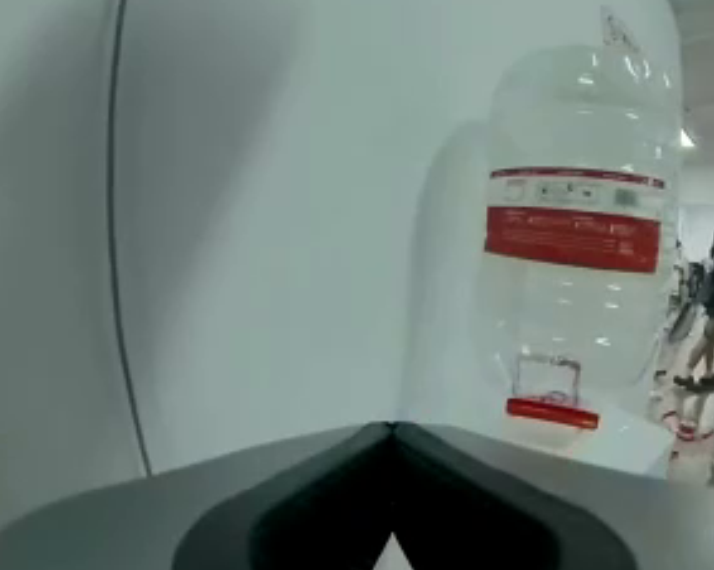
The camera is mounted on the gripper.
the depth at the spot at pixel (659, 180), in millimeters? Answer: Its depth is about 318 millimeters.
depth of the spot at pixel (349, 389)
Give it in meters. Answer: It's roughly 0.468 meters from the lens.
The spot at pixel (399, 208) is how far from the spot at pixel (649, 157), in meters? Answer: Estimated: 0.294 meters.
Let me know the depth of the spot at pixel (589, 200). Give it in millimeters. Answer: Roughly 332 millimeters.
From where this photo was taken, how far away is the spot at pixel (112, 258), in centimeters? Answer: Its depth is about 30.3 centimeters.
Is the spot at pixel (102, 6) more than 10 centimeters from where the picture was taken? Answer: Yes
